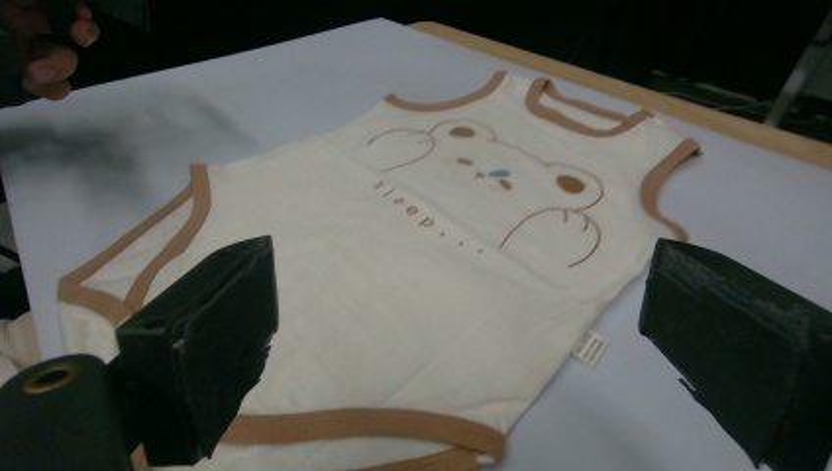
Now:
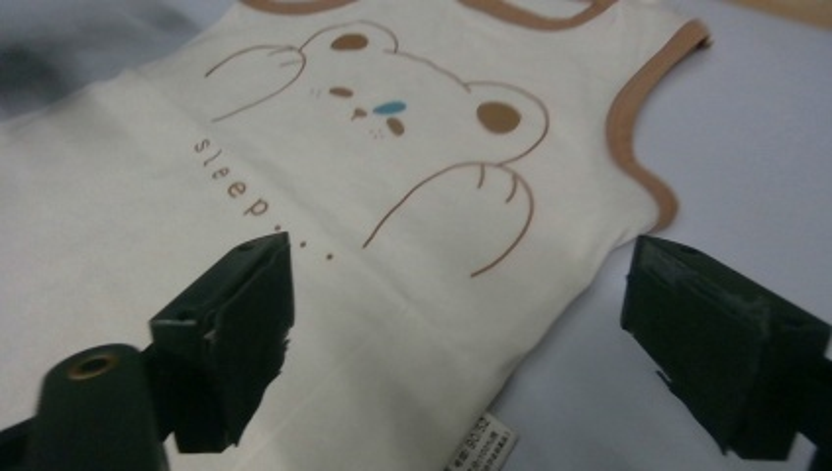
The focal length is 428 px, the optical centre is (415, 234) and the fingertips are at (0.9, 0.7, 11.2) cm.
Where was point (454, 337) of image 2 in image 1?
[565, 294]
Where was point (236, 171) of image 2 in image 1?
[408, 201]
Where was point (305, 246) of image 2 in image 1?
[462, 244]
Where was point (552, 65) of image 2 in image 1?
[601, 157]
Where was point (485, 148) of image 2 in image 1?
[565, 200]
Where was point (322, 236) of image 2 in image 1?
[472, 240]
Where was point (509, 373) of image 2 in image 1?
[599, 312]
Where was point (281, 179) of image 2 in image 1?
[439, 207]
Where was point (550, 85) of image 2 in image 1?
[601, 168]
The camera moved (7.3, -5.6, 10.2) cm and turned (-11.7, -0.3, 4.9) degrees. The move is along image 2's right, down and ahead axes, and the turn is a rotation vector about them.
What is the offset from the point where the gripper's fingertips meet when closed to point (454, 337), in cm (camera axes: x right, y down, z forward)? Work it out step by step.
In image 1: (565, 294)
Lens distortion: small
Corrected for the turn = (565, 294) rotated by (11.7, 0.3, -4.9) degrees = (568, 193)
Shift in y = 193 - 337 = -144 px
Pixels from centre = 193 - 234 = -41 px
Depth = (focal length · move down - pixels from centre · move ahead) / shift = (428 · (-5.6) - (-41) · 10.2) / (-144) = (-2396.8 - (-418.2)) / (-144) = -1978.6 / (-144) = 13.7 cm
Right of the camera = (x - centre x) · depth / focal length = (454 - 415) · 13.7 / 428 = 1.2 cm
Down from the camera = (y - centre y) · depth / focal length = (337 - 234) · 13.7 / 428 = 3.3 cm
From the fingertips = (right, down, depth) - fingertips = (1.2, 3.3, 13.7) - (0.9, 0.7, 11.2) = (0.3, 2.6, 2.5) cm
Between the fingers? no
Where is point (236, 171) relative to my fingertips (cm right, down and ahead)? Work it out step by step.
In image 1: (408, 201)
Lens distortion: small
Corrected for the turn = (408, 201) rotated by (11.7, 0.3, -4.9) degrees = (403, 111)
Shift in x = 403 - 236 = 167 px
Pixels from centre = 403 - 415 = -12 px
Depth = (focal length · move right - pixels from centre · move ahead) / shift = (428 · 7.3 - (-12) · 10.2) / 167 = (3124.4 - (-122.4)) / 167 = 3246.8 / 167 = 19.4 cm
Right of the camera = (x - centre x) · depth / focal length = (236 - 415) · 19.4 / 428 = -8.1 cm
Down from the camera = (y - centre y) · depth / focal length = (171 - 234) · 19.4 / 428 = -2.9 cm
From the fingertips = (right, down, depth) - fingertips = (-8.1, -2.9, 19.4) - (0.9, 0.7, 11.2) = (-9.0, -3.6, 8.2) cm
Between the fingers? no
